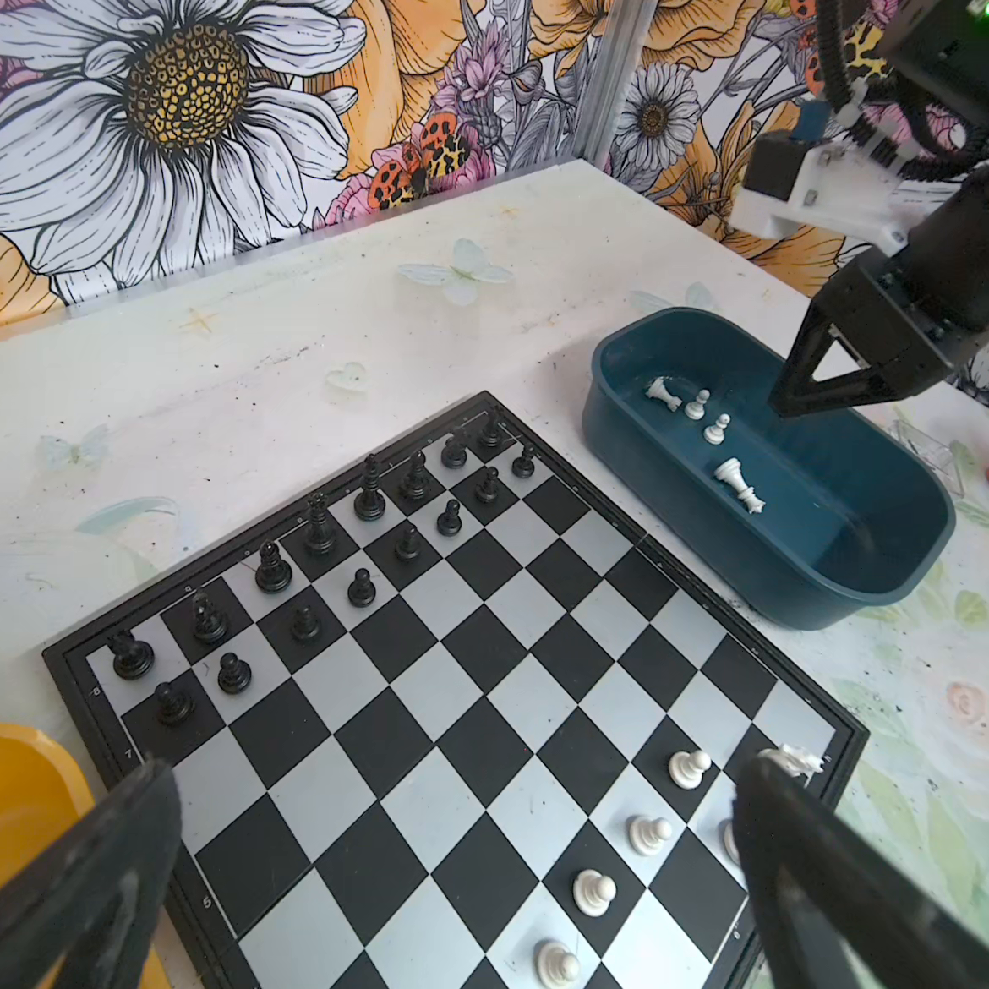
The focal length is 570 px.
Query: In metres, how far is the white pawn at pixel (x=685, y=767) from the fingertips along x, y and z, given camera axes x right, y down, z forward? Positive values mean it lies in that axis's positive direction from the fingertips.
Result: (0.118, 0.092, 0.200)
